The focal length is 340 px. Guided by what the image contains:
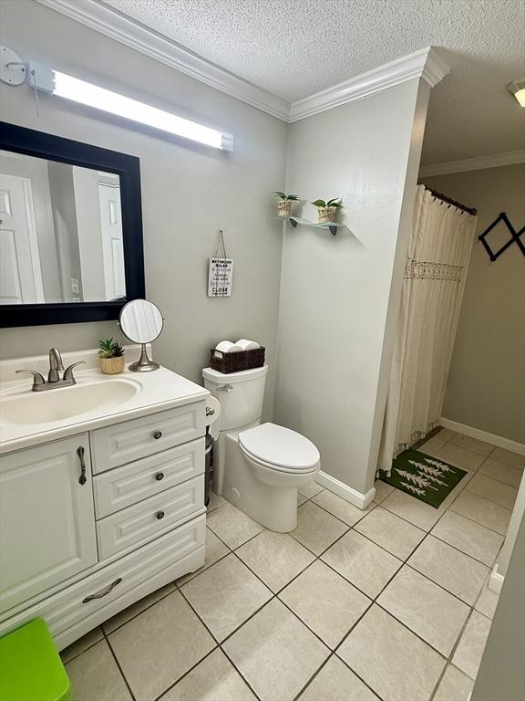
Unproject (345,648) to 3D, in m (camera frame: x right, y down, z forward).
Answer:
(0.31, 1.12, 1.26)

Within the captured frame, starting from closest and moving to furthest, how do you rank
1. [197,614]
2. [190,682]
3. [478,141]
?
1. [190,682]
2. [197,614]
3. [478,141]

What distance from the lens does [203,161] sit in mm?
1762

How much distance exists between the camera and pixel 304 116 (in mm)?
2002

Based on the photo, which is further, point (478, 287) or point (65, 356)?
point (478, 287)

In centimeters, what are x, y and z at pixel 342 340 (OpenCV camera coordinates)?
(48, -6, 201)

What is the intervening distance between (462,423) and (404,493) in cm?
131

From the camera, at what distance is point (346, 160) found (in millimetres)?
1841

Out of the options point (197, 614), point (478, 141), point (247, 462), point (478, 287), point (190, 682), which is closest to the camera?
point (190, 682)

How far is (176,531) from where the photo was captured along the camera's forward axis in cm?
141

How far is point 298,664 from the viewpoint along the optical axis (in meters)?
1.21

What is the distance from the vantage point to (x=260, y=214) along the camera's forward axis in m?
2.08

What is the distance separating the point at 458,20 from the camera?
126 cm

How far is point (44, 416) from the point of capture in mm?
1292

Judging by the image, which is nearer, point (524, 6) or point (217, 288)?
point (524, 6)

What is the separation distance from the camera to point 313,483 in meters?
2.28

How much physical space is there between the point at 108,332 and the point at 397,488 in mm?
2026

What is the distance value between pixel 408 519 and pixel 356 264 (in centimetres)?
151

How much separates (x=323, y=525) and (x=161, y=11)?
2.48 meters

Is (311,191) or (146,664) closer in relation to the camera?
(146,664)

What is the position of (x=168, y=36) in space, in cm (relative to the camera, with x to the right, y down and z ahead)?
(-41, -137, 146)

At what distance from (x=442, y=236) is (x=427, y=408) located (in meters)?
1.37

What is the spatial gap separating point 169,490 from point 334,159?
1895 mm
